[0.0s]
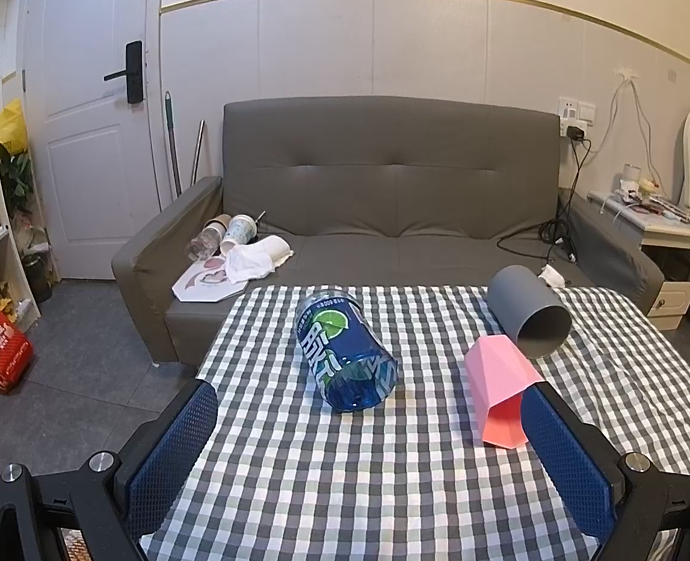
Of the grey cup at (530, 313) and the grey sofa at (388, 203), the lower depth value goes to the grey cup.
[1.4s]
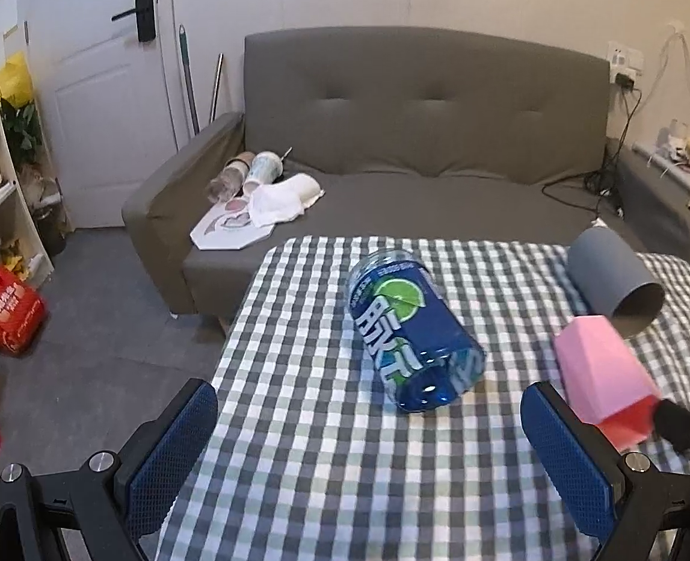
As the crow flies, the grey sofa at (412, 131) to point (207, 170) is 59.9 cm.
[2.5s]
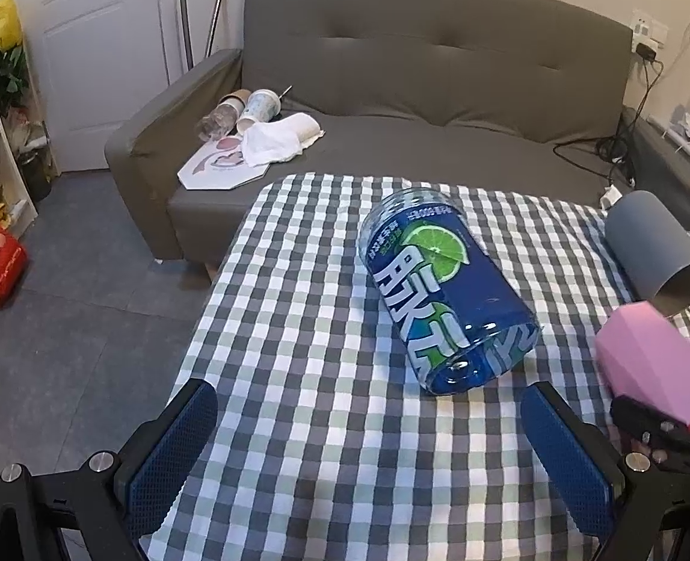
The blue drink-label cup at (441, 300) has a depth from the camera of 16.7 cm.
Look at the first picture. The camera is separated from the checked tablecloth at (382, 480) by 25.2 cm.
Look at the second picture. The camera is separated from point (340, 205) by 92.5 cm.
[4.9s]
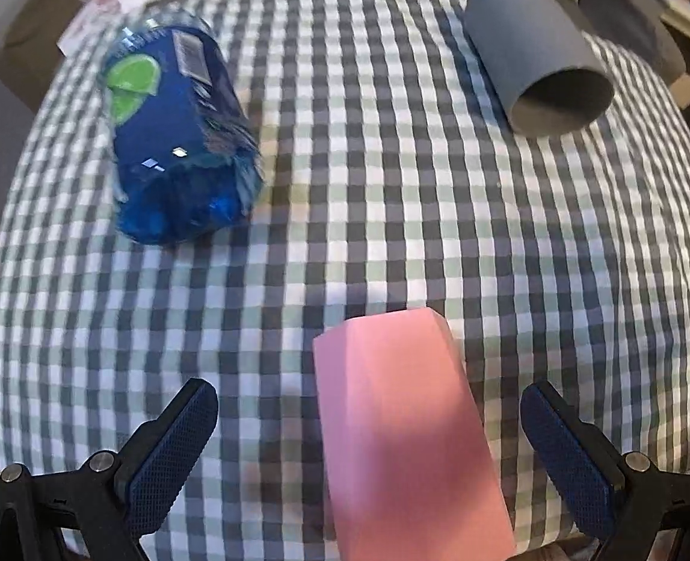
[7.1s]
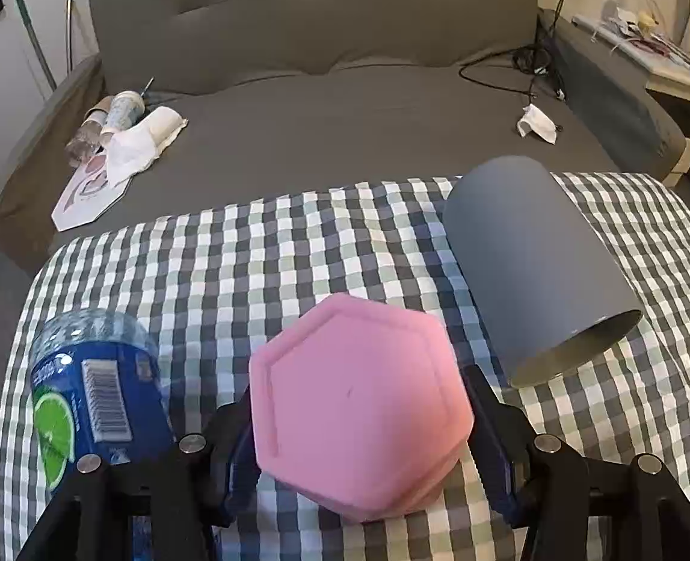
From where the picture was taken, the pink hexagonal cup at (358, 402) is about 7.4 cm away.
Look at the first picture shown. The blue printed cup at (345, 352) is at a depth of 29.5 cm.
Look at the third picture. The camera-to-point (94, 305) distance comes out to 90.2 cm.
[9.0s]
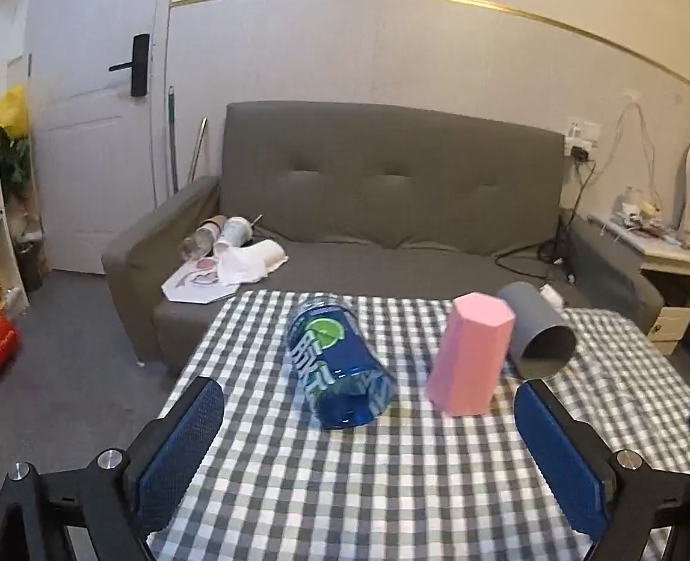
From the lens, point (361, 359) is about 27.7 cm away.
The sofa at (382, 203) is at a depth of 115.9 cm.
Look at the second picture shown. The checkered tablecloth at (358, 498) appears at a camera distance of 19.7 cm.
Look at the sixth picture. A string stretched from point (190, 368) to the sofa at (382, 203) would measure 92.4 cm.
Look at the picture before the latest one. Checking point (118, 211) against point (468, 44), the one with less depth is point (118, 211).
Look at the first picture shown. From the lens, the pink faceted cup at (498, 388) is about 26.7 cm away.
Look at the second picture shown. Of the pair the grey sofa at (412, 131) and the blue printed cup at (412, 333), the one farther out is the grey sofa.
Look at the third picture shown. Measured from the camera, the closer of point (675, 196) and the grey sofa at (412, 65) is point (675, 196).
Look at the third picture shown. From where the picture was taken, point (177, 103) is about 72.4 cm away.
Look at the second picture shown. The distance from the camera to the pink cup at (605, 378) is 19.0 cm.
